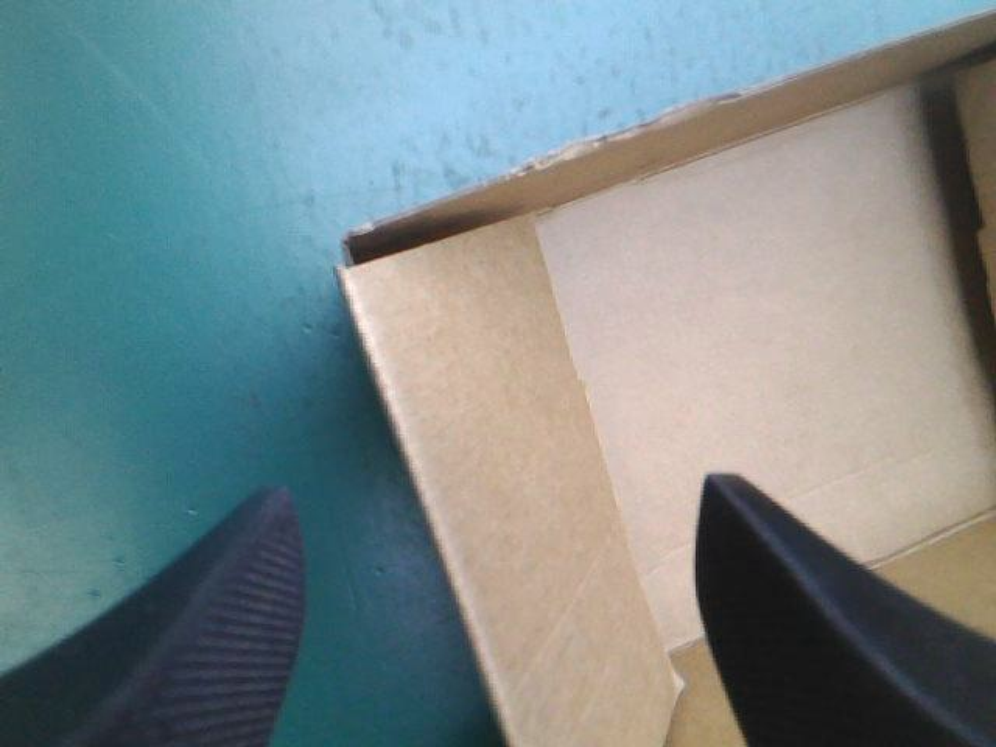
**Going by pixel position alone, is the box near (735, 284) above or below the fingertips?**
The box near (735, 284) appears above the fingertips in the picture.

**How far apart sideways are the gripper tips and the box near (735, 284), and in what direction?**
9.5 centimeters right to line up with the box near (735, 284).

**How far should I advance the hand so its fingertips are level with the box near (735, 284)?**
About 18.7 centimeters, forward only.

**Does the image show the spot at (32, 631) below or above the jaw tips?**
The spot at (32, 631) appears below the jaw tips in the image.

